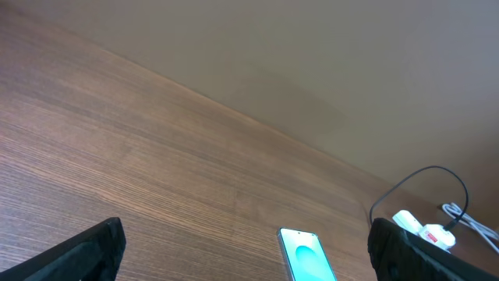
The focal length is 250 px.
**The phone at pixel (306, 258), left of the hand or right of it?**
right

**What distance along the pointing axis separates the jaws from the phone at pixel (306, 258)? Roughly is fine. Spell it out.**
sixteen centimetres

